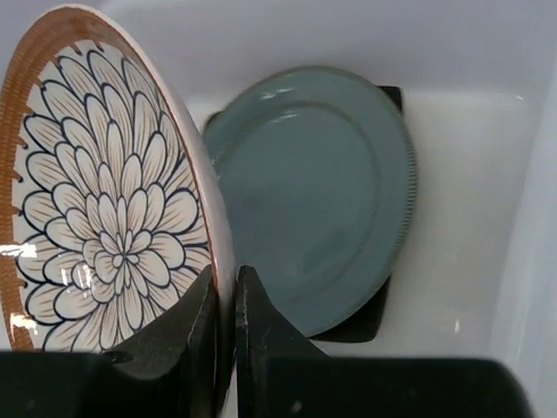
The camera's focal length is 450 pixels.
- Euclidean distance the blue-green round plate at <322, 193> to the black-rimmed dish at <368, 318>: 9.5 cm
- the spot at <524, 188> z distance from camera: 29.9 cm
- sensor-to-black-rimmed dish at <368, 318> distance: 29.9 cm
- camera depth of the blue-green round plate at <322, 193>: 33.2 cm
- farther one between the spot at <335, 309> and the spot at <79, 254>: the spot at <335, 309>
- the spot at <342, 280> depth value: 30.4 cm
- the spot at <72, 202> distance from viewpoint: 22.7 cm
